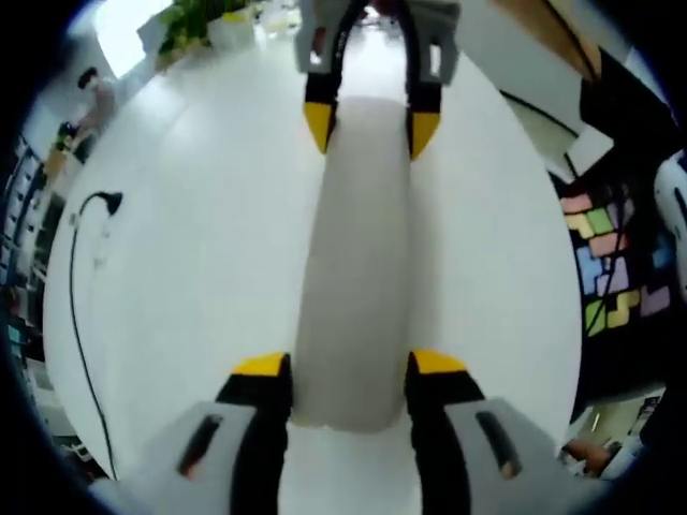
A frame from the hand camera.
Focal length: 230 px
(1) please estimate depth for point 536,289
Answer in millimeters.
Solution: 144 mm or so.
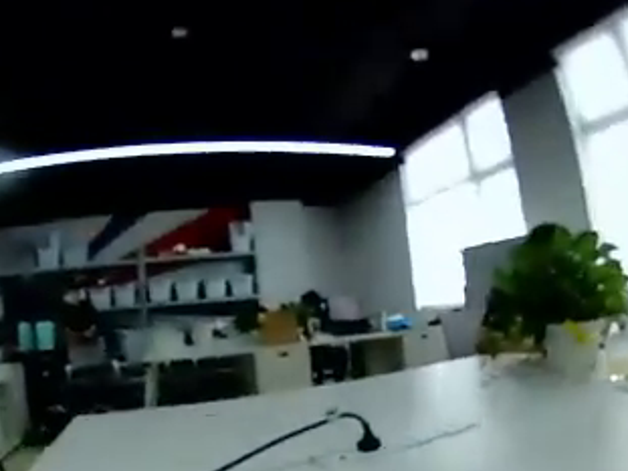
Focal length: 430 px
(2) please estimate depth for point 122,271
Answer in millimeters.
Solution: 4671 mm or so.
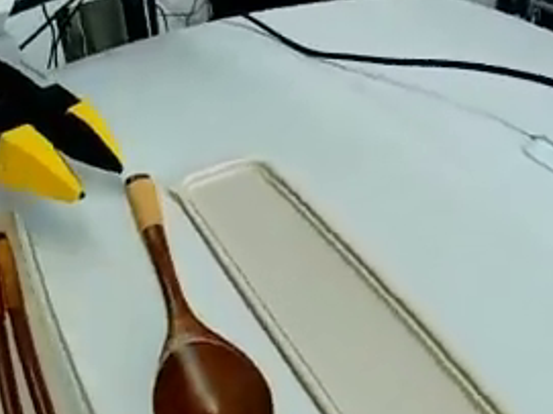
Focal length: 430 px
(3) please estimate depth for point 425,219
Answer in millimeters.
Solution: 224 mm or so.
